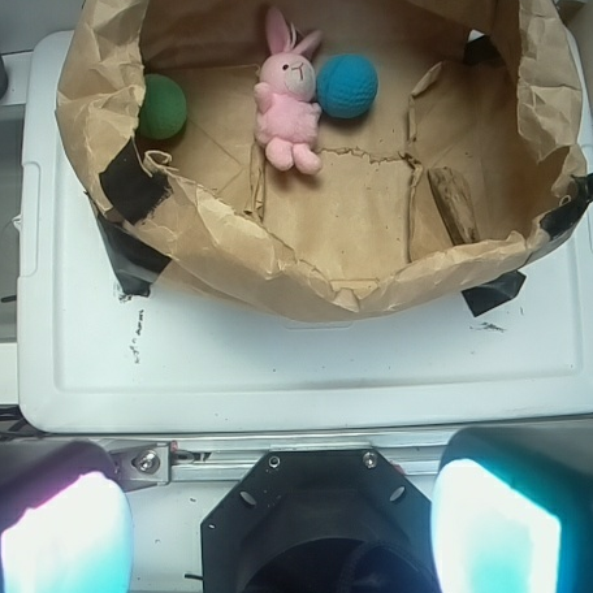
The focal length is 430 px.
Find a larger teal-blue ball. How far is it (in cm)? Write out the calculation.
Position in the image: (347, 86)
Edges: (316, 87), (377, 87)
Size in the image = 377 − 316 = 61 px
True size ≈ 4.0 cm
Depth = focal length × true size / size in the image = 430 × 4.0 / 61 = 28.2 cm
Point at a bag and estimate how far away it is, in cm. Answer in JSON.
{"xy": [299, 291], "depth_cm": 18.1}
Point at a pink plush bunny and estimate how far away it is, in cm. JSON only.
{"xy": [289, 94], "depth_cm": 27.0}
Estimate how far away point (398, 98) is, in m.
0.304
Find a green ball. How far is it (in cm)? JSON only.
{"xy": [163, 105], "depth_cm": 27.8}
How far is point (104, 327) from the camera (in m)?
0.296
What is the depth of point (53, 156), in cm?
30.8
